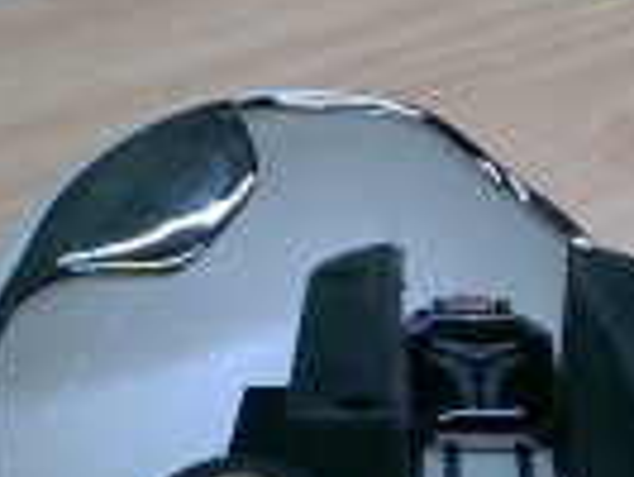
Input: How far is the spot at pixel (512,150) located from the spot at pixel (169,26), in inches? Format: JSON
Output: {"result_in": 5.3}
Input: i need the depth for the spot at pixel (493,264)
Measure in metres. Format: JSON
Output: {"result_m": 0.222}
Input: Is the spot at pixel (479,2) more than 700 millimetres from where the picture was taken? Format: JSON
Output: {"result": false}
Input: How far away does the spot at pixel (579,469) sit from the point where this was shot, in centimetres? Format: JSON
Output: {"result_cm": 9.6}
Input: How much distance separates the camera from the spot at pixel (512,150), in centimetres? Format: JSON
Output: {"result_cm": 34.6}
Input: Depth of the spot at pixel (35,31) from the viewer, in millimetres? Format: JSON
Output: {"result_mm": 381}
